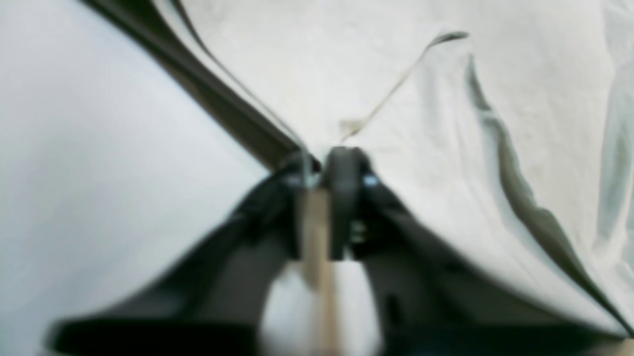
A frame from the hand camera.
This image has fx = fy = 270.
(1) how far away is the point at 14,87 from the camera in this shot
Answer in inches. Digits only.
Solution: 3.7
